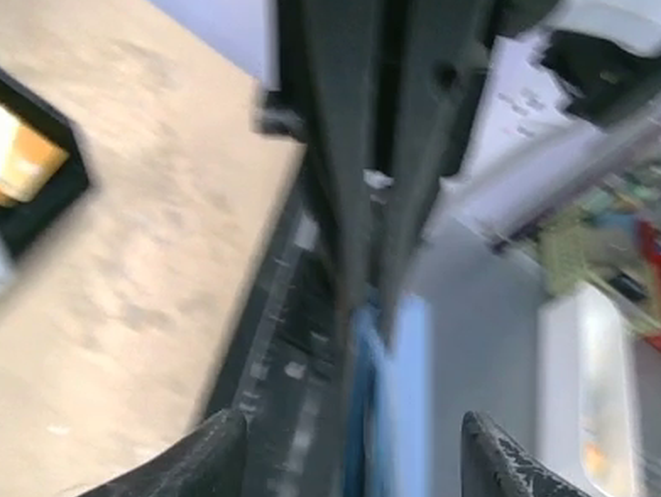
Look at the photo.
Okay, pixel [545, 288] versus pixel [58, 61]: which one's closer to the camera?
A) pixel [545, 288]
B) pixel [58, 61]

B)

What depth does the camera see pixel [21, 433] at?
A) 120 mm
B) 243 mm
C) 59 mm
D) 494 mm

D)

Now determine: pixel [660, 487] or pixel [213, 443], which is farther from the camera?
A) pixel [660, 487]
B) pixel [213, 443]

A)

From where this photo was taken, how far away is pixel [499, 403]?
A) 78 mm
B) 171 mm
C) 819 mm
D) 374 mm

C)

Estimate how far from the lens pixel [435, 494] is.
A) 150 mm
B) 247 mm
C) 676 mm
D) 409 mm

C)

